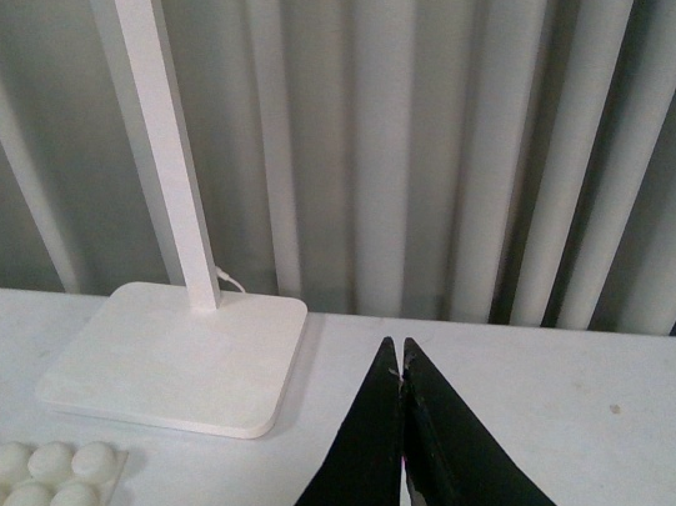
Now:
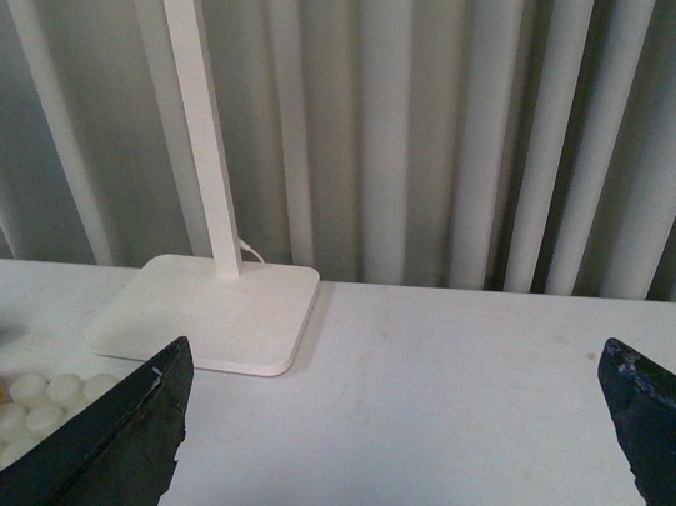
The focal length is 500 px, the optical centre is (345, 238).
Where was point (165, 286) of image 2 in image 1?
[132, 322]
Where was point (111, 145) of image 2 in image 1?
[71, 158]
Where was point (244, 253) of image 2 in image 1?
[222, 282]
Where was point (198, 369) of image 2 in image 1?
[166, 429]
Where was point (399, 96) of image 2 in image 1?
[398, 108]
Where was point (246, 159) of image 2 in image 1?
[224, 174]
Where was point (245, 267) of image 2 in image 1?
[224, 299]
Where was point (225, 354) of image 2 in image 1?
[197, 412]
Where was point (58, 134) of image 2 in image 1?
[6, 147]
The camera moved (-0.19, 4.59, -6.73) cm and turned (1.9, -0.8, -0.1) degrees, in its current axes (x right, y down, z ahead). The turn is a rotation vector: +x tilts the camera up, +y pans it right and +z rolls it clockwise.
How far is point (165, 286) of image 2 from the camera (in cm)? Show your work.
In image 1: (132, 322)
Lens distortion: small
Without the rotation = (132, 322) rotated by (-1.9, 0.8, 0.1) degrees = (139, 338)
Shift in y = 338 - 286 = 52 px
Pixels from centre = 338 - 238 = 100 px
Depth = (focal length × move down - pixels from centre × move ahead) / shift = (500 × 4.59 - 100 × (-6.73)) / 52 = (2295 - (-673)) / 52 = 2968 / 52 = 57.1 cm
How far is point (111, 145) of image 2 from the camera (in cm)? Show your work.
In image 1: (71, 158)
Lens distortion: small
Without the rotation = (71, 158) rotated by (-1.9, 0.8, 0.1) degrees = (81, 175)
Shift in x = 81 - 111 = -30 px
Pixels from centre = 81 - 345 = -264 px
Depth = (focal length × move right - pixels from centre × move ahead) / shift = (500 × (-0.19) - (-264) × (-6.73)) / (-30) = (-95 - 1776.72) / (-30) = -1871.72 / (-30) = 62.4 cm
